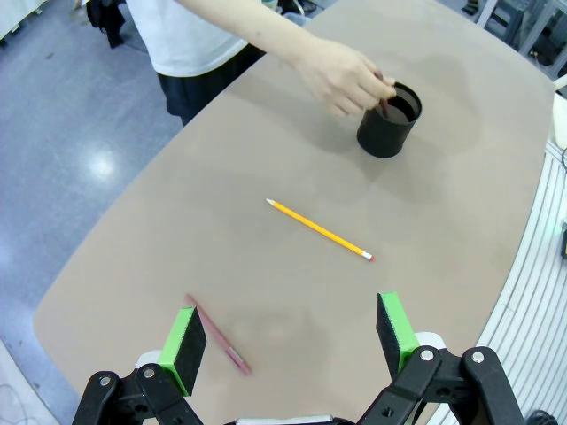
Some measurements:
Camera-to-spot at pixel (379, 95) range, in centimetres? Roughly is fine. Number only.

40

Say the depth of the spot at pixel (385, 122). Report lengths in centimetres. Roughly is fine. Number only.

44

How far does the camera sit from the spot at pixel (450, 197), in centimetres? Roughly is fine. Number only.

49

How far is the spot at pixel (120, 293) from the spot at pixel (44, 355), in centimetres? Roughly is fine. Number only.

145

